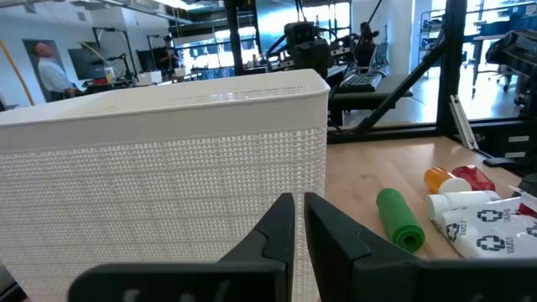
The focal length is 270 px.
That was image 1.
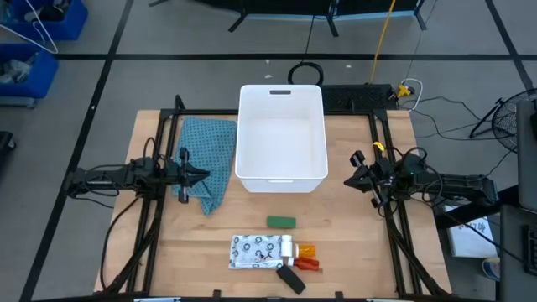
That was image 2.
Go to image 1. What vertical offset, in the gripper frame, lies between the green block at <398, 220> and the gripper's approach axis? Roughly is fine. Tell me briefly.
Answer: Roughly 145 millimetres down.
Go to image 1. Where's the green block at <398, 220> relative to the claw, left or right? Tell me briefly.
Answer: Looks like right.
